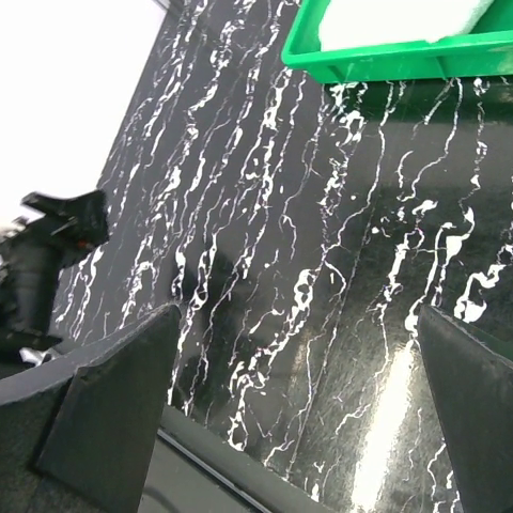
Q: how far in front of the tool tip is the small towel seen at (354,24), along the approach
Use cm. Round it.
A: 38
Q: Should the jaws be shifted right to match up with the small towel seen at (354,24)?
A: yes
